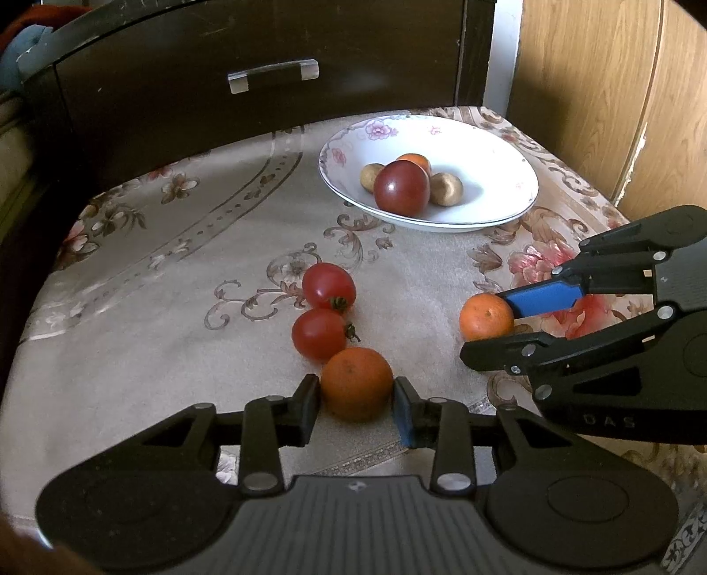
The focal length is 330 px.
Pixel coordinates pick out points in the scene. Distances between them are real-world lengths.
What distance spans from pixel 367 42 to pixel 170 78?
195mm

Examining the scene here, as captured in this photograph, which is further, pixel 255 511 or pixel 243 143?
pixel 243 143

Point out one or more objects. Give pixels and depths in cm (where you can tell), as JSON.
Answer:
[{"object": "floral tablecloth", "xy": [176, 283], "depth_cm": 19.9}, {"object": "white flowered bowl", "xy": [499, 176], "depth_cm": 24.5}, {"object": "metal handle", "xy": [273, 75], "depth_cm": 24.0}, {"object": "wooden panel", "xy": [610, 88]}, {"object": "dark red fruit", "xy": [401, 188], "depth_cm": 19.8}]

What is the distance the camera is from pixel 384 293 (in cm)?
19.4

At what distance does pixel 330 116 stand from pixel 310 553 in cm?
35.7

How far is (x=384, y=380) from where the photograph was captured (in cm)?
13.7

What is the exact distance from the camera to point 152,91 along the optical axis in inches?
8.43

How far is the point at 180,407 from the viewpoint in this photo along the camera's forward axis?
147 millimetres

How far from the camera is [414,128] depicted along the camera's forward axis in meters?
0.28

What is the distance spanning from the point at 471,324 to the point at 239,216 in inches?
7.35

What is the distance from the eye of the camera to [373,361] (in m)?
0.14

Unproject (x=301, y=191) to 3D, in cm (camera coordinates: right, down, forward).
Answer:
(-4.4, -9.4, 25.7)

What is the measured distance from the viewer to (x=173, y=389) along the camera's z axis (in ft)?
0.50

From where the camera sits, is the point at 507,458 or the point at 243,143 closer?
the point at 507,458

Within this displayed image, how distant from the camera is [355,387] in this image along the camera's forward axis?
0.13 m

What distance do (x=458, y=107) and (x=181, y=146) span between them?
1.041 ft

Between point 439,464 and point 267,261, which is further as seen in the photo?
point 267,261

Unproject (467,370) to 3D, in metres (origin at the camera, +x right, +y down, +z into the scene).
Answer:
(0.058, 0.033, 0.162)
